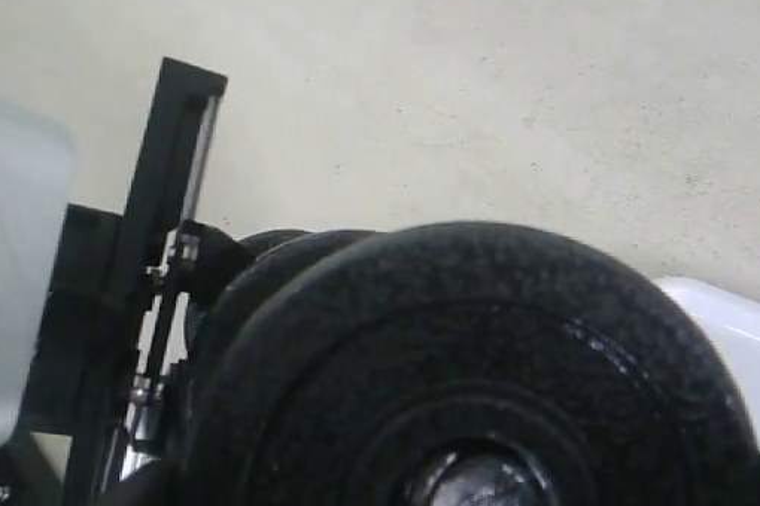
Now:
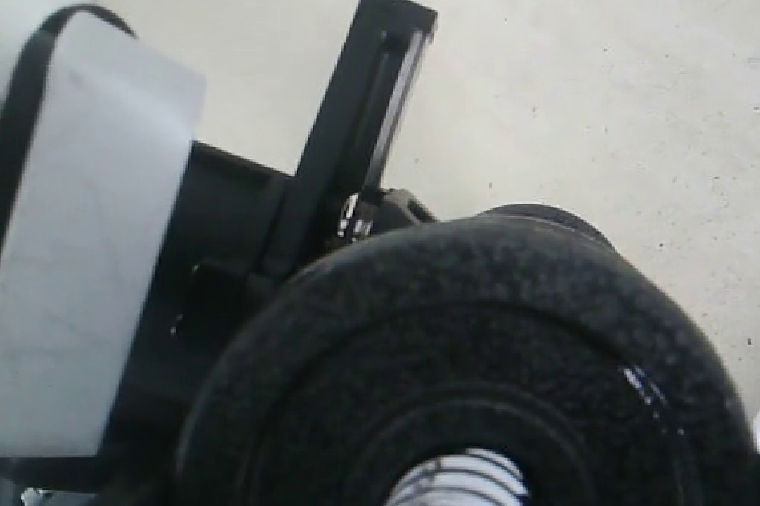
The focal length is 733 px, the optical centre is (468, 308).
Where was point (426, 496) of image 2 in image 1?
moved
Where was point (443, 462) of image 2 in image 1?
moved
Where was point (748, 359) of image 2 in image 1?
hidden
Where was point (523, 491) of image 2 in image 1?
moved
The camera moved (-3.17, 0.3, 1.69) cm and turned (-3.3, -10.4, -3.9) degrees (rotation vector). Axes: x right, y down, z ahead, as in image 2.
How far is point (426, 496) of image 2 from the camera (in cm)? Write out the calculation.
Same point in image 1: it moved, so can't triangulate
Depth ≈ 8.3 cm
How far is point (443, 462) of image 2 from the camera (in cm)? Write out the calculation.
Same point in image 1: it moved, so can't triangulate
Depth ≈ 9.1 cm
